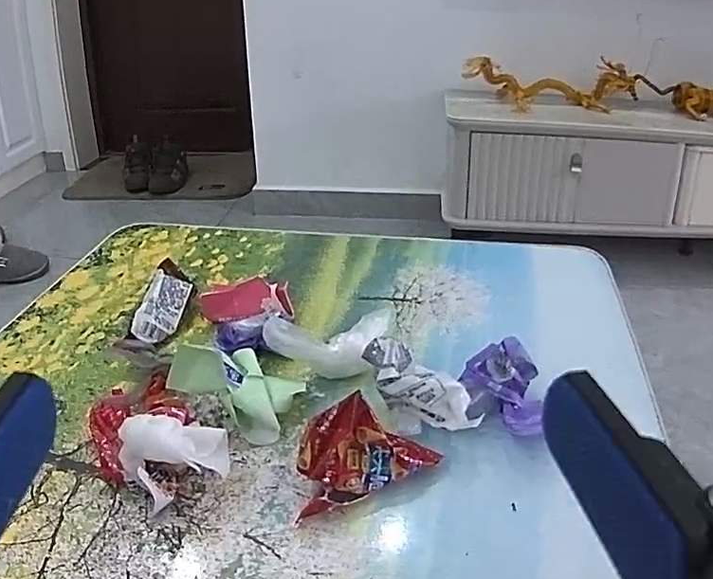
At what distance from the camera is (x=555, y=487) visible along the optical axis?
346mm

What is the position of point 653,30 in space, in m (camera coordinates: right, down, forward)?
(0.876, -0.701, 1.396)

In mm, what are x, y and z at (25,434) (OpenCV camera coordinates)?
(-58, 28, 90)

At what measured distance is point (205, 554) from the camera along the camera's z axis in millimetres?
307

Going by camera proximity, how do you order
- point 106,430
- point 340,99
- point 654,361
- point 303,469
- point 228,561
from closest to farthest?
point 228,561 < point 303,469 < point 106,430 < point 654,361 < point 340,99

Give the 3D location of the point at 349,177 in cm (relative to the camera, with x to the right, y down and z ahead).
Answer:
(-2.1, -34.3, 177.3)

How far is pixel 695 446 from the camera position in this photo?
0.930m

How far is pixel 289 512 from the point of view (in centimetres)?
33.8

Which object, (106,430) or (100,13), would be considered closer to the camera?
(106,430)

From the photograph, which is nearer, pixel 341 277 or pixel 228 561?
pixel 228 561

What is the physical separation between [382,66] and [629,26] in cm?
73.9

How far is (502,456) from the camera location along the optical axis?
0.374 m

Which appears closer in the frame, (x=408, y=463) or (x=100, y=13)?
(x=408, y=463)

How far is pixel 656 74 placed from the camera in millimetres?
1458

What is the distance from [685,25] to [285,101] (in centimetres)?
124.1

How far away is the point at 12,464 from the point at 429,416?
0.320m

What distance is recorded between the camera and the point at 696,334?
1217 mm

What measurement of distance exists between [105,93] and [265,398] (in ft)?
8.020

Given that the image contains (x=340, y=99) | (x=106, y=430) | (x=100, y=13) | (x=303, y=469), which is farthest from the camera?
(x=100, y=13)

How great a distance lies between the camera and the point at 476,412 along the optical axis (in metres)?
0.396

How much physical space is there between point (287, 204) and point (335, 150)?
0.244 m

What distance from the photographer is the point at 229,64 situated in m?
2.220

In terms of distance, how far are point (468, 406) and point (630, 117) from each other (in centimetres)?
126.7
